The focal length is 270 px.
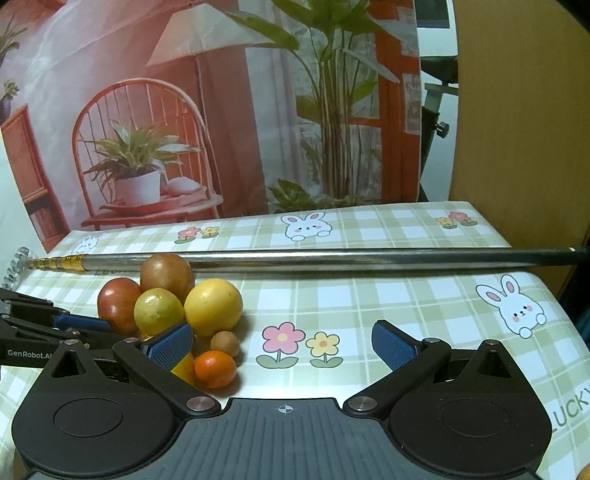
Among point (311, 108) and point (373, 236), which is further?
point (311, 108)

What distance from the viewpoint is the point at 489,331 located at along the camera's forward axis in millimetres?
215

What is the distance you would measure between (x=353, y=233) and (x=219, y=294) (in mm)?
228

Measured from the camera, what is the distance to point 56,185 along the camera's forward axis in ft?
1.97

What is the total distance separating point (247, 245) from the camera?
0.40 meters

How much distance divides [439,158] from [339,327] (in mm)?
835

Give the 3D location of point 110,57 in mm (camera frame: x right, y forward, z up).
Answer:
(-405, 422, 473)

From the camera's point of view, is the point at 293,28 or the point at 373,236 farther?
the point at 293,28

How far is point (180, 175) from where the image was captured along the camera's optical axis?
2.052ft

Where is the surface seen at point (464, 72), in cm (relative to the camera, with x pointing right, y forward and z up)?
(32.2, 32.1, 32.7)

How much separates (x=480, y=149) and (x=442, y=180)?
534 millimetres

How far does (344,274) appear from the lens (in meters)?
0.32

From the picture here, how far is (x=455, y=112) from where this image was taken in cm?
64.8

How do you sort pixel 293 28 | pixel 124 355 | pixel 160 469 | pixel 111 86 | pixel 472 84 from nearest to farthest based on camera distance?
pixel 160 469
pixel 124 355
pixel 472 84
pixel 293 28
pixel 111 86

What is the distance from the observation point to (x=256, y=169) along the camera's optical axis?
622mm

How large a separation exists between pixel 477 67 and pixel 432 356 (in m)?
0.51

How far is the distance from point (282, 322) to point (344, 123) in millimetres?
475

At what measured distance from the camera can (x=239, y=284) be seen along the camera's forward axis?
12.92 inches

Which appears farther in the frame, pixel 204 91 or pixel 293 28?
pixel 204 91

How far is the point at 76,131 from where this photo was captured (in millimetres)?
521

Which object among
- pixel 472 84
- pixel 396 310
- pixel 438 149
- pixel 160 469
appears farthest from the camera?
pixel 438 149

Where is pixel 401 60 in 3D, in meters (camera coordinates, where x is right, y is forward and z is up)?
(0.263, 0.452, 0.435)

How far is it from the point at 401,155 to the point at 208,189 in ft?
1.57
